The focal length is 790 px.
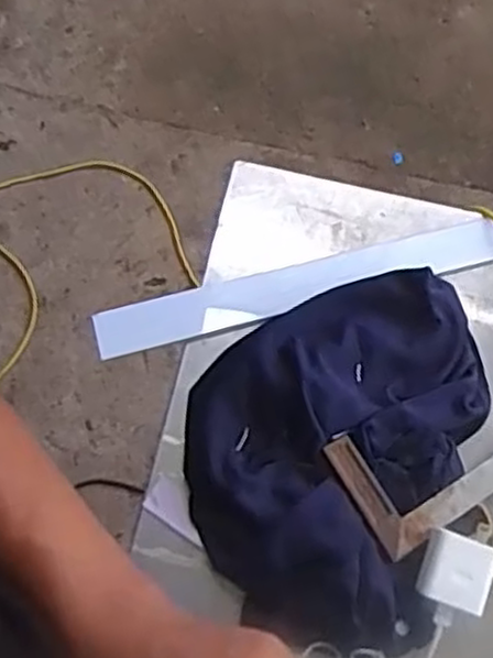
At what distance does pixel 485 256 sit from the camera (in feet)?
2.778

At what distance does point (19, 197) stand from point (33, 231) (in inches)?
3.73

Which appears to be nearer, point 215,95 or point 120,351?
point 120,351

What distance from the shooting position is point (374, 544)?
712 mm

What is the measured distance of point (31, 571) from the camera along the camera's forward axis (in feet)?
1.377

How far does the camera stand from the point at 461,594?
2.245 ft

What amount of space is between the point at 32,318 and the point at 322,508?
3.782ft

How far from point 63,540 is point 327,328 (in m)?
0.408

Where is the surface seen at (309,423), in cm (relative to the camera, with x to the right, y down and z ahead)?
(5.9, 8.7, 74.8)

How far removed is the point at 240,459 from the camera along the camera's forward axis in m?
0.742

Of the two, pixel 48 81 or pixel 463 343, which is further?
pixel 48 81

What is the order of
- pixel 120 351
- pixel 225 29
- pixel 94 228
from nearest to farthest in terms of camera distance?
pixel 120 351 < pixel 94 228 < pixel 225 29

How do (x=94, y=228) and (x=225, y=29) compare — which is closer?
(x=94, y=228)

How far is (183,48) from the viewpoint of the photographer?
6.535ft

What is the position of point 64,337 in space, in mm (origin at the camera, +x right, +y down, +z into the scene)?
(-386, 15, 1693)

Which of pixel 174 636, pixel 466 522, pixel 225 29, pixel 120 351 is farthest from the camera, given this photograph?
pixel 225 29

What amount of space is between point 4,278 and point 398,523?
126.2 centimetres

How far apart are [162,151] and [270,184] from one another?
1029 mm

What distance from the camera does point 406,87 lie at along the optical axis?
1.886 metres

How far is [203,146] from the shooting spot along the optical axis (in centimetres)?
185.8

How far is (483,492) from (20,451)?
455 millimetres

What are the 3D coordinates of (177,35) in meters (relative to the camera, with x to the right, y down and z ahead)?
(-0.180, -0.765, 2.007)

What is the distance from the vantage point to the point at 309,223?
86.2 cm
